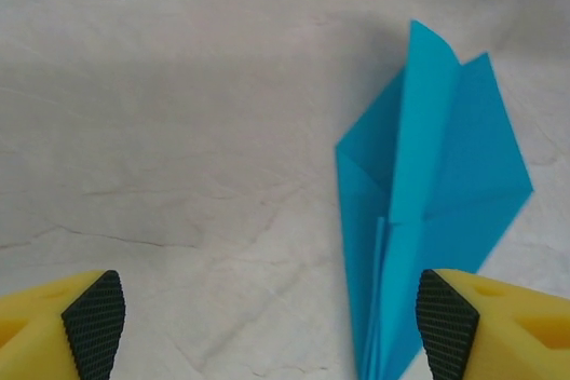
**Is the blue paper seen at (434,178) inside 0.4 m of the manipulator's finger tips? (Y/N)**
Y.

